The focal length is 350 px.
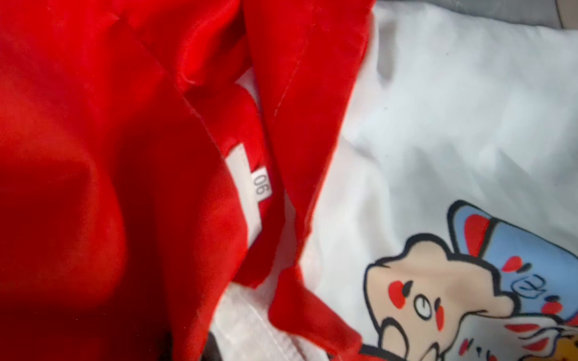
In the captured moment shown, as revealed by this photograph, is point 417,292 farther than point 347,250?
Yes

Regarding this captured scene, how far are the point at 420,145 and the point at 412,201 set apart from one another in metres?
0.029

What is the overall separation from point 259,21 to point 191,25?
27 millimetres

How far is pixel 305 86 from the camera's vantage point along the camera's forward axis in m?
0.118

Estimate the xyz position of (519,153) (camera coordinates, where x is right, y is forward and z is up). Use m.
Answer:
(0.140, 0.265, 0.018)

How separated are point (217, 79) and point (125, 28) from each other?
0.114ft

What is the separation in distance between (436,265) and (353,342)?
0.070 metres

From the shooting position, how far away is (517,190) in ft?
0.815

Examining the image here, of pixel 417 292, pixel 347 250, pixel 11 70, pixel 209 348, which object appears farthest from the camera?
pixel 417 292

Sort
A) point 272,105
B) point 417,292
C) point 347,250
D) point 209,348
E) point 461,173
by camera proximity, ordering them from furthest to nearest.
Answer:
point 461,173 > point 417,292 > point 347,250 > point 272,105 > point 209,348

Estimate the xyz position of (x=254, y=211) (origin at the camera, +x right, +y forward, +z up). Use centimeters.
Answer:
(-1.2, 11.3, -0.9)

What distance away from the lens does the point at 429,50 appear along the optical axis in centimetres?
20.4

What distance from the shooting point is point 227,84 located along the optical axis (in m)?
0.115

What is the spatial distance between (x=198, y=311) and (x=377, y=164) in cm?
11.1

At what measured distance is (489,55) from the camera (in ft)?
0.804

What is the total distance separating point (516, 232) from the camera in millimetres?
212

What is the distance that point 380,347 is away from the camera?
0.556ft

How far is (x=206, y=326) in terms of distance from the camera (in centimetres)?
8.1

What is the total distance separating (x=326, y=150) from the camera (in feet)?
0.390

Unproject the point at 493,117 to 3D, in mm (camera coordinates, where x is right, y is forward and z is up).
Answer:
(117, 245, 37)

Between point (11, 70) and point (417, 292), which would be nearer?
point (11, 70)

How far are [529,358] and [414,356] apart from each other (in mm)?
89

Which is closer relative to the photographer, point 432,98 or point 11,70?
point 11,70
